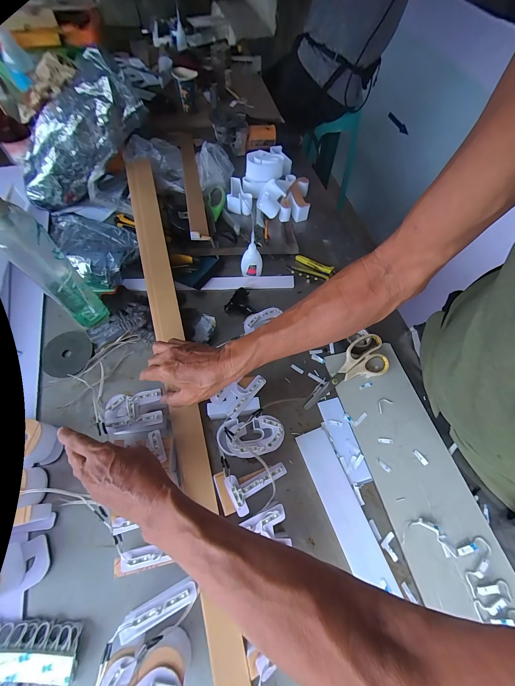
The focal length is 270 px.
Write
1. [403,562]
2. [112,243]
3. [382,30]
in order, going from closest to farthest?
[403,562]
[112,243]
[382,30]

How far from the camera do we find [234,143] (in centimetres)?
76.6

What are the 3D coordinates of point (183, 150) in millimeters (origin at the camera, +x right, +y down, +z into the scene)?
(-211, -548, 761)

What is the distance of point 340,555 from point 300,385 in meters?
0.25

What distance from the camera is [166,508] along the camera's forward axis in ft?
0.91

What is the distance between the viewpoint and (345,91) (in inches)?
38.83

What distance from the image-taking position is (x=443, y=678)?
140 millimetres

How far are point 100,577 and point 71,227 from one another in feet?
2.20

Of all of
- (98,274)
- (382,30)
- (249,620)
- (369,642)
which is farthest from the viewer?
(382,30)

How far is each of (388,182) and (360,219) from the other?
248mm

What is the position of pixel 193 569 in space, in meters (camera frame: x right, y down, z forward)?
(-0.058, 0.205, 0.242)

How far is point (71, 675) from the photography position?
0.990 ft

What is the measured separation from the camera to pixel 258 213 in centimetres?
67.3

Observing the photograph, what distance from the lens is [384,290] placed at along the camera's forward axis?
0.32 meters

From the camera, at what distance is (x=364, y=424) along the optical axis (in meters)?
0.45

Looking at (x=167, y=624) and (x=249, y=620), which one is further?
(x=167, y=624)

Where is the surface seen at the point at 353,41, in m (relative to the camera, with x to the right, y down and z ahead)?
(0.313, -0.982, 0.873)

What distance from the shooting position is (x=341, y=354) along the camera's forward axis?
496 millimetres

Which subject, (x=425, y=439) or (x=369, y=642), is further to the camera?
(x=425, y=439)

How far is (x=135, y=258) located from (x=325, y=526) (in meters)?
0.60

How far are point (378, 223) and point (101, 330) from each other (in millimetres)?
1947

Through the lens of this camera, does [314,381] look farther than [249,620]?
Yes

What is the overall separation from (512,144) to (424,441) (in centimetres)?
40.7
